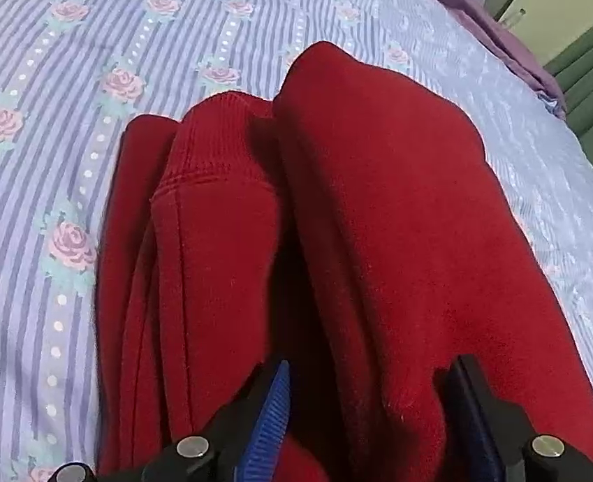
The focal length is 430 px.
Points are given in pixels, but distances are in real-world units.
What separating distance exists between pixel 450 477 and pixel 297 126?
0.358 feet

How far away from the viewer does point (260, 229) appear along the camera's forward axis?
0.433 ft

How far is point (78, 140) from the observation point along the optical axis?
0.549 feet

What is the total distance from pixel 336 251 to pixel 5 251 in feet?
0.394

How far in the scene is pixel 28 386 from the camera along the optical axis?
0.382ft

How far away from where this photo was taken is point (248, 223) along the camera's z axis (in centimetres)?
13.3

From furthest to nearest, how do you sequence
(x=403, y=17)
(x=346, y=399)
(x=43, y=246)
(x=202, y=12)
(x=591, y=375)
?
(x=403, y=17) > (x=591, y=375) > (x=202, y=12) > (x=43, y=246) > (x=346, y=399)

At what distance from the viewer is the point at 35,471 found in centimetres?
10.4

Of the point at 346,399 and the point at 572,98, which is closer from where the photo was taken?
the point at 346,399

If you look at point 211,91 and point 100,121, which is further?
point 211,91

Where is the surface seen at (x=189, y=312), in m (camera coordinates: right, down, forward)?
(-0.030, 0.020, 0.117)

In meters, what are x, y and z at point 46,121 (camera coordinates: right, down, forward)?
(-0.113, -0.053, 0.162)

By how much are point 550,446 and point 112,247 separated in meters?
0.148

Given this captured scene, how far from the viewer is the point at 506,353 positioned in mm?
106

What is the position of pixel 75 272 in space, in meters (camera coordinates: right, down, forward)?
(-0.083, 0.011, 0.144)

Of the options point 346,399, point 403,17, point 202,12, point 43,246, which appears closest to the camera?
point 346,399

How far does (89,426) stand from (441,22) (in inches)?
28.20

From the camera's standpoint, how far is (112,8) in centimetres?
21.5

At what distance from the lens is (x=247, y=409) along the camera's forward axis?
8.9 cm

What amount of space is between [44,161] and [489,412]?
179mm

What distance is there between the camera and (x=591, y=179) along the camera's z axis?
0.748 metres

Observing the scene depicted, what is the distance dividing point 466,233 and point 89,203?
142mm

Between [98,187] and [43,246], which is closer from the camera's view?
[43,246]
